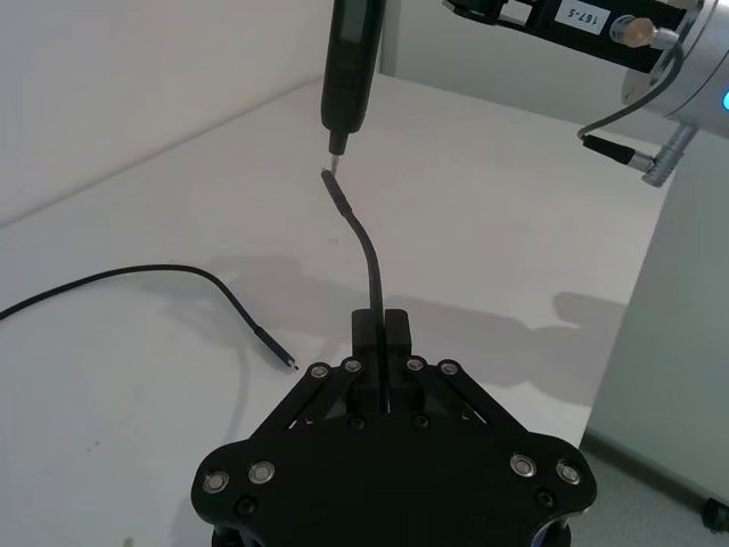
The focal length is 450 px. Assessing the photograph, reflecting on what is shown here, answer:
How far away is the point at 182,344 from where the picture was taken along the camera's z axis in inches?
12.96

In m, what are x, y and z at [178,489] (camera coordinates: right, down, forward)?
(-0.104, 0.120, 0.250)

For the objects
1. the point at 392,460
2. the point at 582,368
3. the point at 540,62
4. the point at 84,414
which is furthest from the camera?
the point at 540,62

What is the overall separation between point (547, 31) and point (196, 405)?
11.32 inches

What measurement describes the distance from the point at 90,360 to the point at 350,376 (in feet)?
0.852

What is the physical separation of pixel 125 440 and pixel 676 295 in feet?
2.724

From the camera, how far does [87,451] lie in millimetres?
265

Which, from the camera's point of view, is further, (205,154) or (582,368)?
(205,154)

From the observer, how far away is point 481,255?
0.412 m

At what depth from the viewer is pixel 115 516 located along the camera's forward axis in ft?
0.779

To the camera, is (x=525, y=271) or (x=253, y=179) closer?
(x=525, y=271)

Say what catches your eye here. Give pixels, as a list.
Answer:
- cable [367,244]

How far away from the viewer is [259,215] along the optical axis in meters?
0.456

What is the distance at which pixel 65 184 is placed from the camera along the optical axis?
1.486ft

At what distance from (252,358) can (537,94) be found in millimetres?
632

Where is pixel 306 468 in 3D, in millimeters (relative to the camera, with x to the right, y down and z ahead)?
(-12, 42, 97)

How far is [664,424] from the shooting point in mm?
881

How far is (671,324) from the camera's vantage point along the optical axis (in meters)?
0.779
